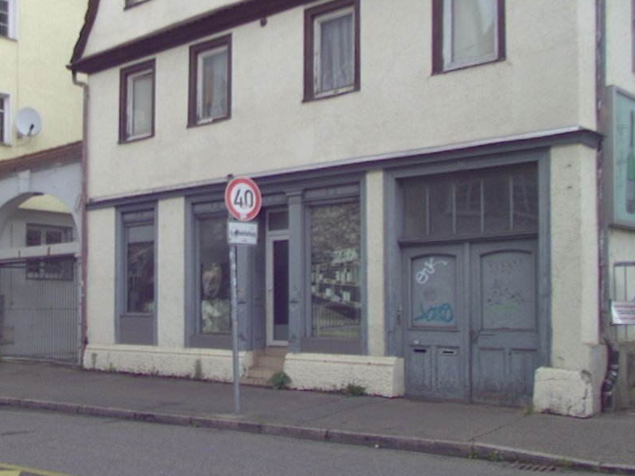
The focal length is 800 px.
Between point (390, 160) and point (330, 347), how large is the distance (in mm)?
3053

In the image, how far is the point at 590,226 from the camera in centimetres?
1175

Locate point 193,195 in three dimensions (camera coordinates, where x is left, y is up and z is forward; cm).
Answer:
(235, 79, 1533)

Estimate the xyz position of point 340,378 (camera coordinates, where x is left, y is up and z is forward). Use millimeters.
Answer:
(-332, -2190, 13222)

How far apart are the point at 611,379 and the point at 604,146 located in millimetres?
3019

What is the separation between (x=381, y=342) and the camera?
1307 cm

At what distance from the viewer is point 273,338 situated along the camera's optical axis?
14.9m

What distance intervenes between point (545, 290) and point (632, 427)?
2.05 metres

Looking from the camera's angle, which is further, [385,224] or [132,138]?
[132,138]

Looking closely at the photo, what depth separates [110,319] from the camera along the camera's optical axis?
16422 millimetres

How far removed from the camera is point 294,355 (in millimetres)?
13835

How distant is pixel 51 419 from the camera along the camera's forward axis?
1061 centimetres

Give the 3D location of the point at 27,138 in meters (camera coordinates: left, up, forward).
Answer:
(7.63, 2.65, 20.60)

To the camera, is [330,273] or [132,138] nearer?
[330,273]

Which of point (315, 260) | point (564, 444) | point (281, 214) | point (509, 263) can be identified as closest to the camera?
point (564, 444)

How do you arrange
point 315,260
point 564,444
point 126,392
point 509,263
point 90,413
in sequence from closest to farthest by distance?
point 564,444 → point 90,413 → point 509,263 → point 126,392 → point 315,260

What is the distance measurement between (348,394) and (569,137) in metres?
4.69

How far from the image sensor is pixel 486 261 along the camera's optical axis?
12514 millimetres

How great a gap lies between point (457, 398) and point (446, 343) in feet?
2.61

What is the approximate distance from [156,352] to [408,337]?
5160 millimetres

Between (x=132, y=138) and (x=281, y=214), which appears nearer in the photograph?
(x=281, y=214)

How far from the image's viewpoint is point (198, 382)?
1472cm

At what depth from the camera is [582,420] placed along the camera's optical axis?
1095 centimetres
